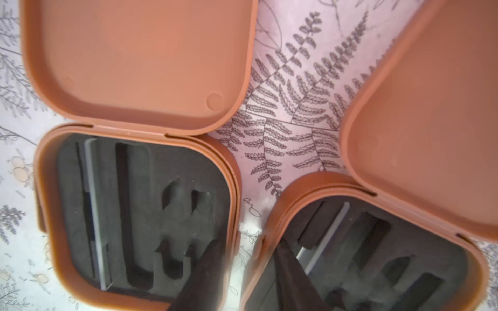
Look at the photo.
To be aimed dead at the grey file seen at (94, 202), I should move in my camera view up.
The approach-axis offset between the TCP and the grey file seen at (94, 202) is 1.1 centimetres.
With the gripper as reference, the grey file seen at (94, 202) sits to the left.
